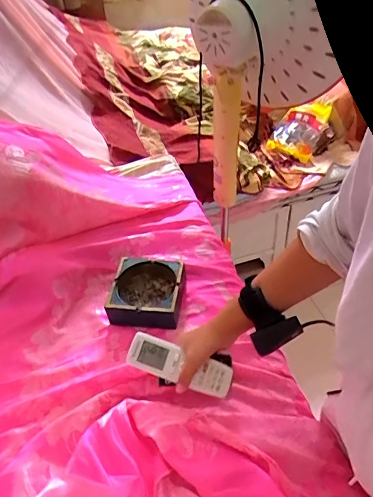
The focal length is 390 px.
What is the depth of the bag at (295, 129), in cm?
170.2
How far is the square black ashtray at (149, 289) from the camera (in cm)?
80.9
